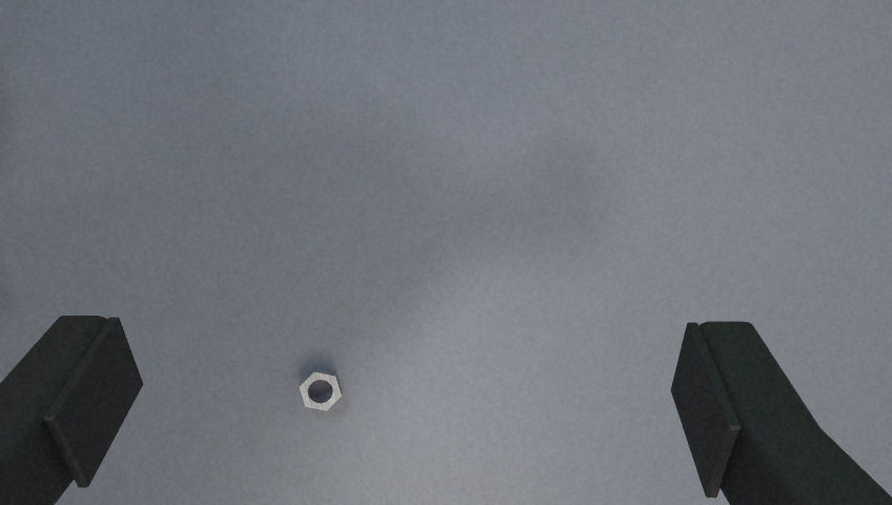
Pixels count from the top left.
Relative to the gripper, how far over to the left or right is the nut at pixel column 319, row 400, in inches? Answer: left by 1 in
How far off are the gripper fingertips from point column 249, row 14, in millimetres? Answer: 101 mm
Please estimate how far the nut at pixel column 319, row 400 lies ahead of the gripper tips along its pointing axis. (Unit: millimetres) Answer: 44 mm
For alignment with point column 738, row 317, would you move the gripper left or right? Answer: right
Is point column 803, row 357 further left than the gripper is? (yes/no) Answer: no
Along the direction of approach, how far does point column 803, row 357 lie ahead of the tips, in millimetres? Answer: 69 mm
